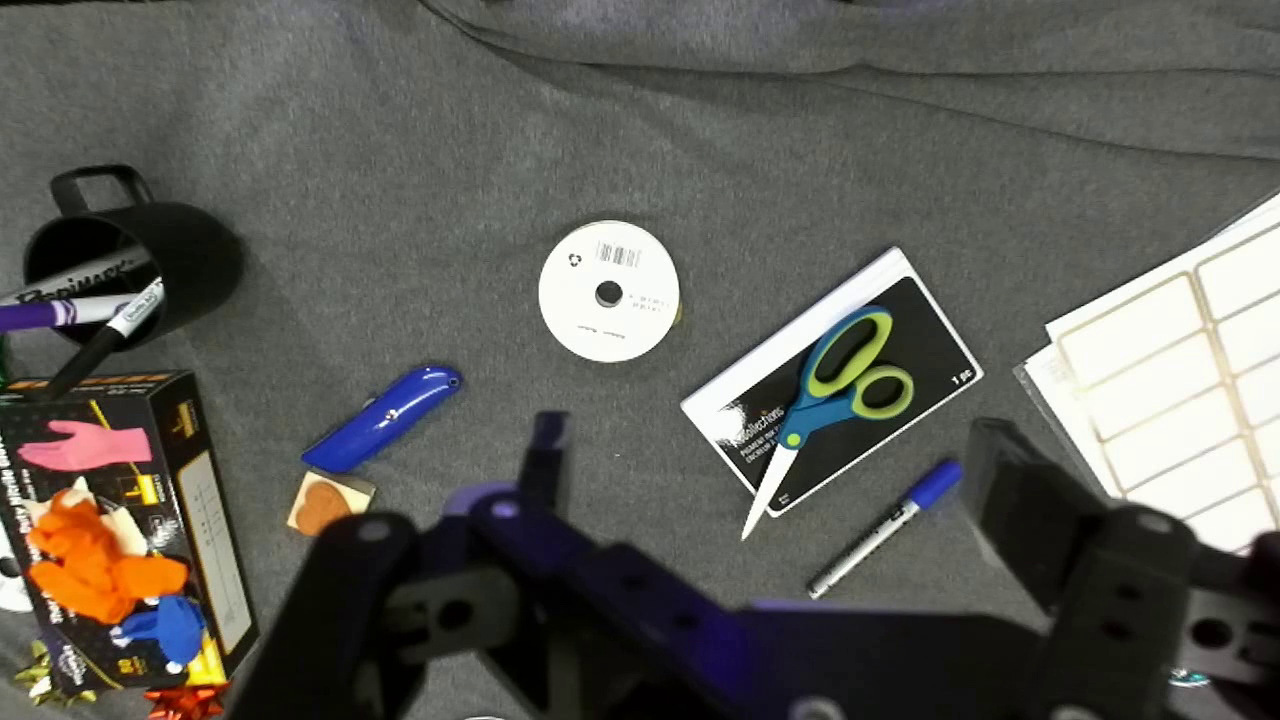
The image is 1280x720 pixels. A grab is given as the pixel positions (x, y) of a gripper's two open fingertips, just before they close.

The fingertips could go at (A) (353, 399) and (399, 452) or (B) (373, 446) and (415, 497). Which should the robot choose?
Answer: A

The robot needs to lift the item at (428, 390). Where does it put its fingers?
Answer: [[341, 407], [390, 459]]

